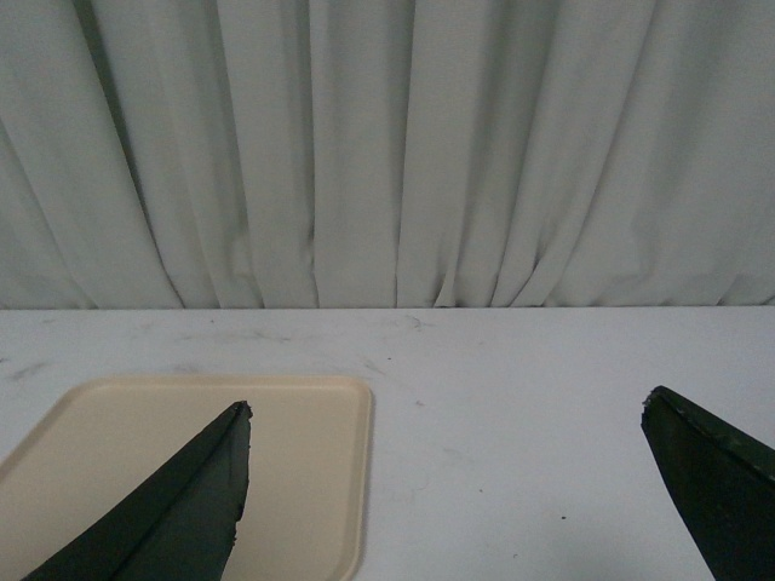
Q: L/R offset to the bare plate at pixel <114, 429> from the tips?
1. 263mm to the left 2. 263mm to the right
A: 1.
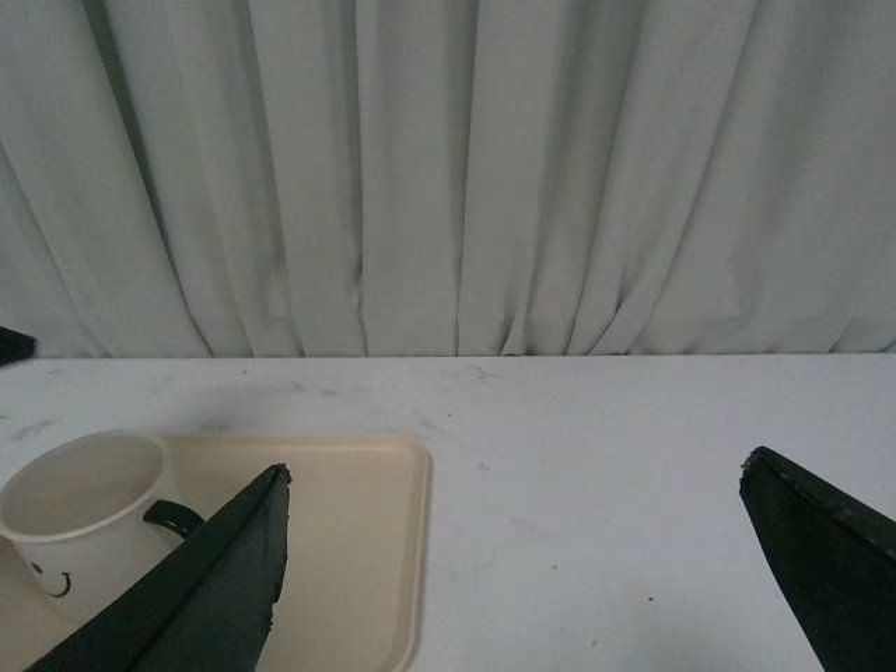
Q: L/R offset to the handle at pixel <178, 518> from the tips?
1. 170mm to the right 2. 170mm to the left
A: 2.
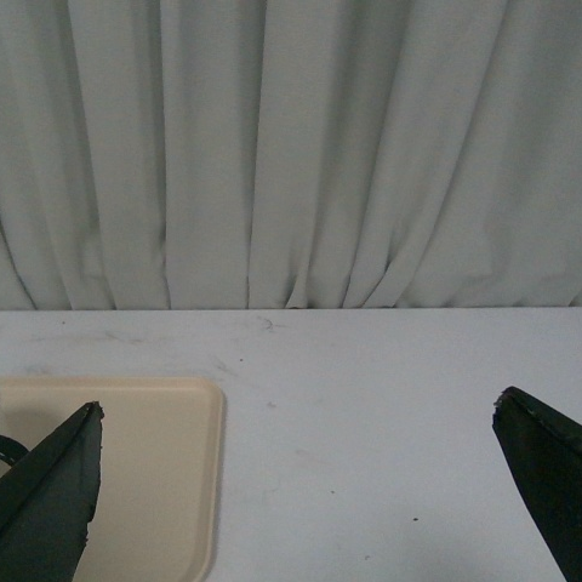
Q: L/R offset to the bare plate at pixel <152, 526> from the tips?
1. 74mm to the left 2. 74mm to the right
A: 1.
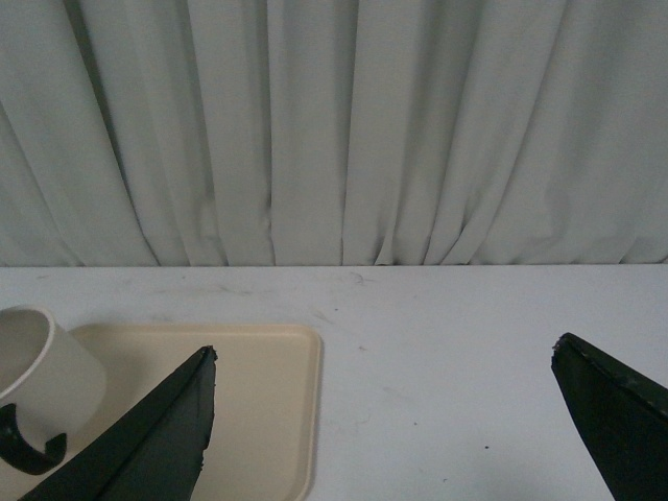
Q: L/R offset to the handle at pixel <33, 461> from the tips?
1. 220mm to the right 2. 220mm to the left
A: 2.
